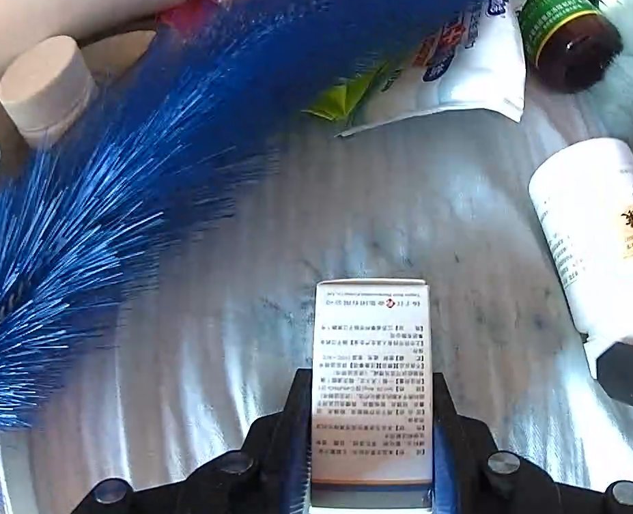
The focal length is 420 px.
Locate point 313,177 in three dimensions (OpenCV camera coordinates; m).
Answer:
(-0.001, -0.026, 0.133)

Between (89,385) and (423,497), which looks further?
(89,385)

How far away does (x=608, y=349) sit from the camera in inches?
4.04

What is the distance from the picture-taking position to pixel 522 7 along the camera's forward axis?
0.15 m

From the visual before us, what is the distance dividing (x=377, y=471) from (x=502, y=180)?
0.10m

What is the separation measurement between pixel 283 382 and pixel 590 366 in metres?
0.09

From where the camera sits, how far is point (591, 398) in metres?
0.10

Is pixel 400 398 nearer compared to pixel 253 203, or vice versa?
pixel 400 398

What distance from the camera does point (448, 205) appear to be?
5.10 inches

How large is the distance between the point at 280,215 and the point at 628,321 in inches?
4.42

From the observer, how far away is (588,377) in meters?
0.11

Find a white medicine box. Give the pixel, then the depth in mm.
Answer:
(369, 394), 95 mm

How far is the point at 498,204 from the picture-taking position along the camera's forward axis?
0.13 m

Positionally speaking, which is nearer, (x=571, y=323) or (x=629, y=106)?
(x=571, y=323)

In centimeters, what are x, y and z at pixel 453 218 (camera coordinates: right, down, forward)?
(4.3, -1.2, 12.8)

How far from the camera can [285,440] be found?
83 millimetres

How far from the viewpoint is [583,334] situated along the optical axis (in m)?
0.11

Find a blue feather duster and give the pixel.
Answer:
(176,143)

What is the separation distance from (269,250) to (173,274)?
0.097 feet
